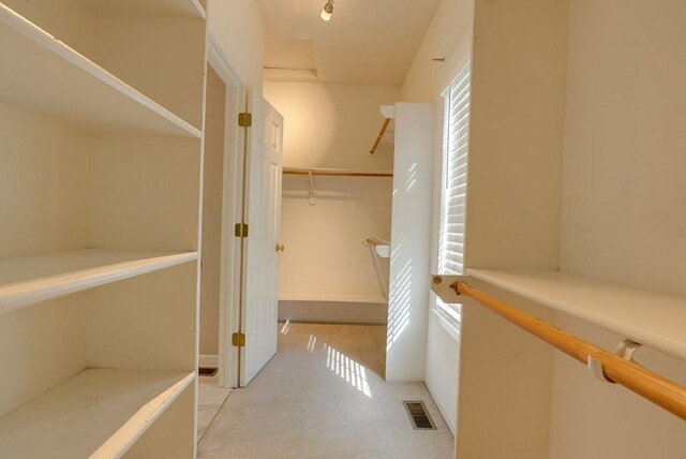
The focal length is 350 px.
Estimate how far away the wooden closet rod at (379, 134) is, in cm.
341.4
